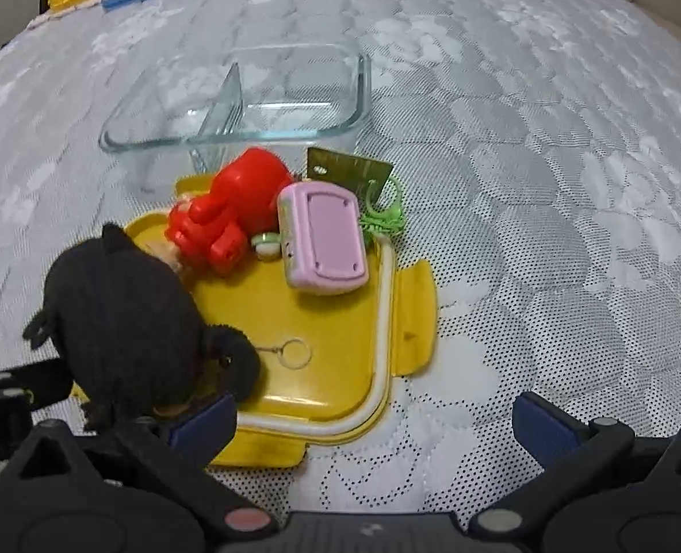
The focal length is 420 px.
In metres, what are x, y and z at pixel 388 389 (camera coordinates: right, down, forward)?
(0.024, 0.057, 0.211)

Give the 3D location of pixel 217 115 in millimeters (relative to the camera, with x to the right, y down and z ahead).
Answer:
(-97, -125, 307)

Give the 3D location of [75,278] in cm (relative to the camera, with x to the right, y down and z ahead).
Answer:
(-11.9, 0.0, 16.5)

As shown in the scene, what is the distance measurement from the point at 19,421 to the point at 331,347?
0.156 m

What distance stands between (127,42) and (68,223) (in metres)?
0.350

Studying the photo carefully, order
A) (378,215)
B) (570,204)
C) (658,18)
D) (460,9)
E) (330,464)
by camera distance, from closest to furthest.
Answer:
1. (330,464)
2. (378,215)
3. (570,204)
4. (460,9)
5. (658,18)

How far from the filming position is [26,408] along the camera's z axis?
11.4 cm

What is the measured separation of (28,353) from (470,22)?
1.988 ft

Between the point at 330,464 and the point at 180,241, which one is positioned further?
the point at 180,241

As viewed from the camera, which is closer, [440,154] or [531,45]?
[440,154]

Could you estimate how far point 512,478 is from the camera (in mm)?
181

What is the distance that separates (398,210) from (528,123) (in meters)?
0.199

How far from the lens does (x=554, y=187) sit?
30.2 centimetres

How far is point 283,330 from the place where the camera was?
0.228 m

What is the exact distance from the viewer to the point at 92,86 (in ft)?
1.335

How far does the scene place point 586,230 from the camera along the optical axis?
277 mm

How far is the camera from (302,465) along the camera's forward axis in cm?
19.2

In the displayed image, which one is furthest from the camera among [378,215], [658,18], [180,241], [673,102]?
[658,18]

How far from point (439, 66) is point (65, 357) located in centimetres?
42.0

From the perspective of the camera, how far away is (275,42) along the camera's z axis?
0.438 m

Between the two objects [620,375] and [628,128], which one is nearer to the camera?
[620,375]

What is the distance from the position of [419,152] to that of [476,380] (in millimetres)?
185

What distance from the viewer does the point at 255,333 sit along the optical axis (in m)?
0.226
